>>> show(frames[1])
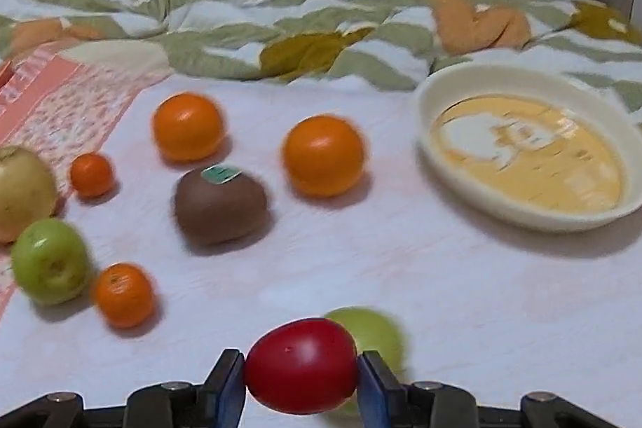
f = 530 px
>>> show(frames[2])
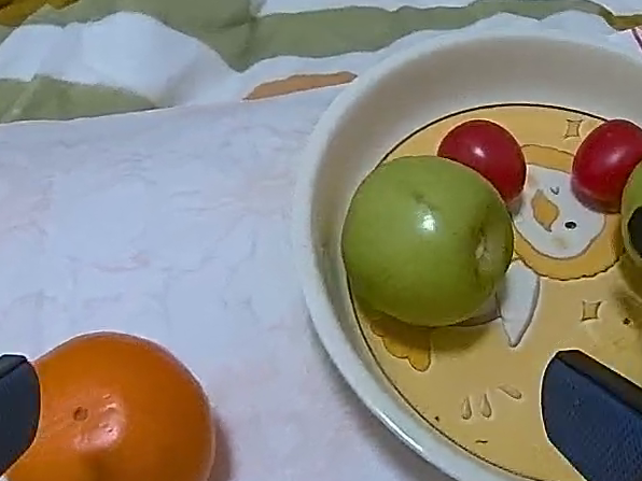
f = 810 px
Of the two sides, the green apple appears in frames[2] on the right.
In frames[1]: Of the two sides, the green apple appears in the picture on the left.
